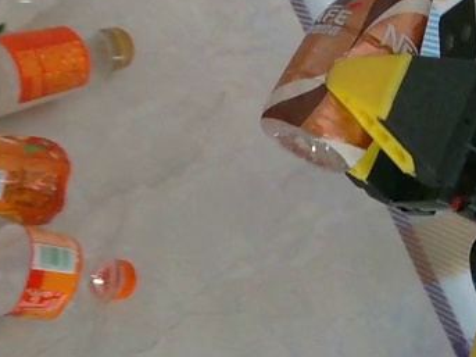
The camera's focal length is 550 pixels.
Question: After img = np.flipud(img), which side of the stubby orange-label bottle @ column 35, row 67 is the glossy brown bottle @ column 357, row 25 on, right or left?
[A] left
[B] right
Answer: [B]

Question: If the glossy brown bottle @ column 357, row 25 stays put and the stubby orange-label bottle @ column 35, row 67 is nudged so they separate, which way is the stubby orange-label bottle @ column 35, row 67 nudged, right or left, as the camera sees it?
[A] left
[B] right
Answer: [A]

